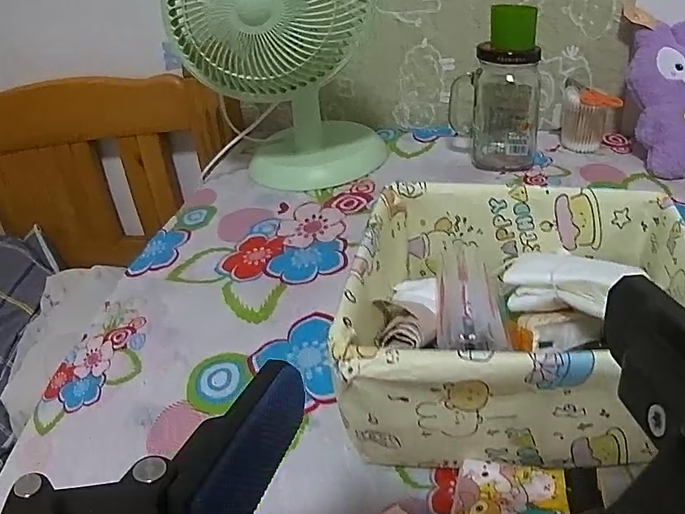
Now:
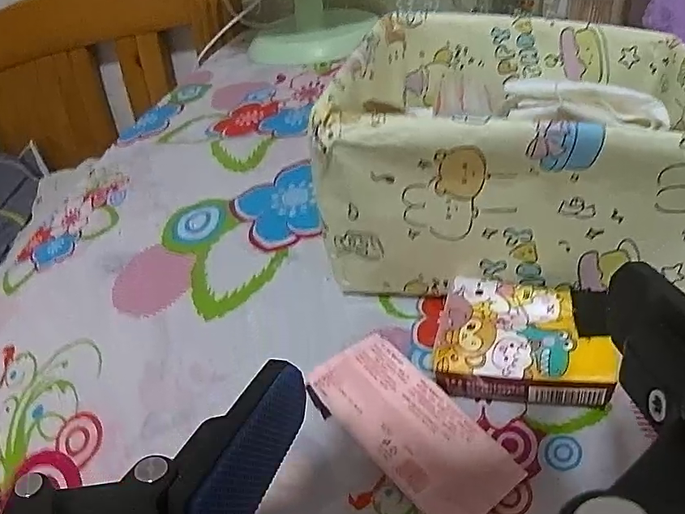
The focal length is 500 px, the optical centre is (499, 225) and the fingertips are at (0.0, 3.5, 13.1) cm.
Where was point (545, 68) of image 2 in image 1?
[541, 233]
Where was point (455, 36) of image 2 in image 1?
[454, 206]
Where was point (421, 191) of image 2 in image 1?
[433, 407]
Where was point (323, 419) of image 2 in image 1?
out of view
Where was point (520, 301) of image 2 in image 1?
[520, 480]
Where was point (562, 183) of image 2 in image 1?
[556, 396]
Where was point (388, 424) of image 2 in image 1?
out of view
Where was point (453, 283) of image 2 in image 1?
[462, 465]
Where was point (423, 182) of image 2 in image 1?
[434, 401]
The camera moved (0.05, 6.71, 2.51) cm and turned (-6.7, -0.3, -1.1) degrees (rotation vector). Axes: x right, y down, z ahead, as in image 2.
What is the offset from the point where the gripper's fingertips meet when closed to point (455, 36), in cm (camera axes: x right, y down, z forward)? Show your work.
Same point in image 1: (454, 206)
Lens distortion: too large to triangulate
Estimated depth ≈ 29.3 cm
Right of the camera ≈ -2.7 cm
Down from the camera ≈ -11.7 cm
From the fingertips = (right, down, depth) - fingertips = (-2.7, -11.7, 29.3) - (0.0, 3.5, 13.1) = (-2.7, -15.2, 16.2) cm
If I closed now, would that point be between the fingertips? no
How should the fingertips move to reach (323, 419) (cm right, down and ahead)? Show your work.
Same point in image 1: out of view, so can't triangulate
Estimated depth ≈ 18.3 cm
Right of the camera ≈ -7.2 cm
Down from the camera ≈ 7.9 cm
From the fingertips = (right, down, depth) - fingertips = (-7.2, 7.9, 18.3) - (0.0, 3.5, 13.1) = (-7.2, 4.4, 5.2) cm
If I closed now, would that point be between the fingertips? no
